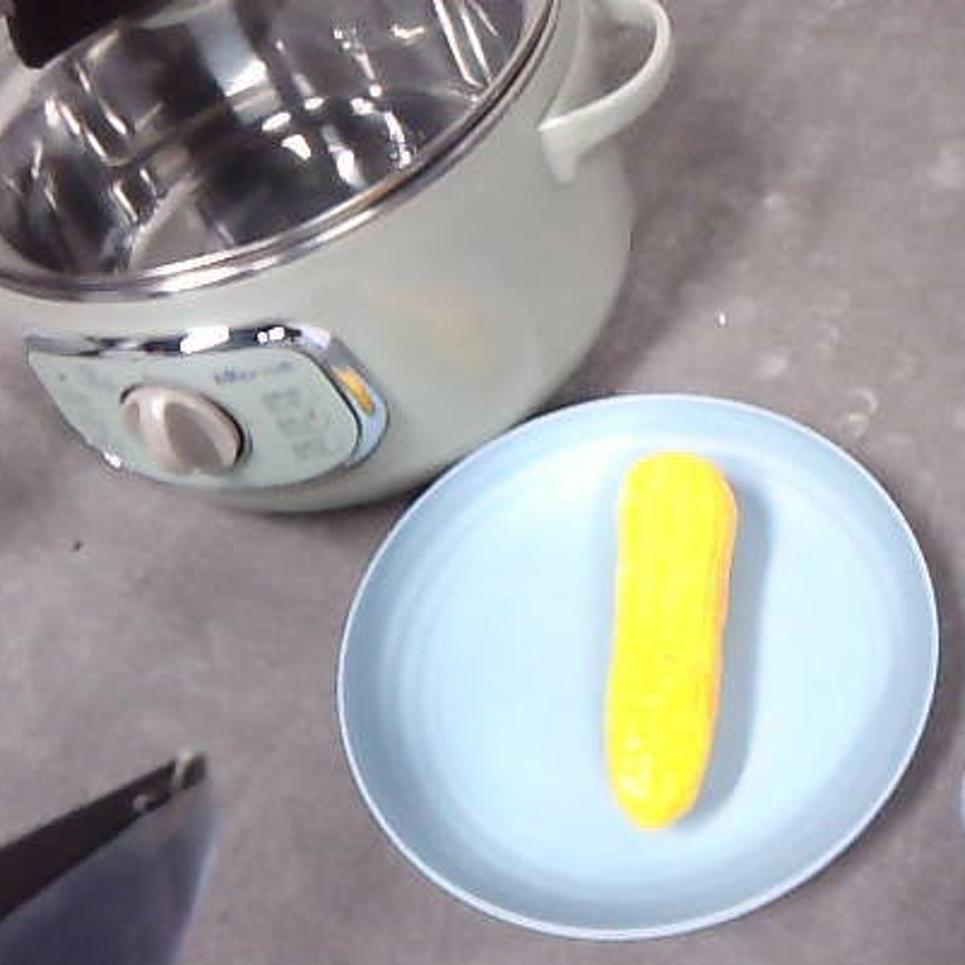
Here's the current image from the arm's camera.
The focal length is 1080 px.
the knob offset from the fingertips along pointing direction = 23.8 centimetres
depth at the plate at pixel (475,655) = 38.7 centimetres
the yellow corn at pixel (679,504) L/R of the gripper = Right
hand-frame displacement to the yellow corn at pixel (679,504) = Right 2.8 centimetres, then down 3.7 centimetres, then forward 23.2 centimetres
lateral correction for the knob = Left 13.6 centimetres
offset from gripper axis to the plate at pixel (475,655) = Left 4.4 centimetres, then down 9.5 centimetres
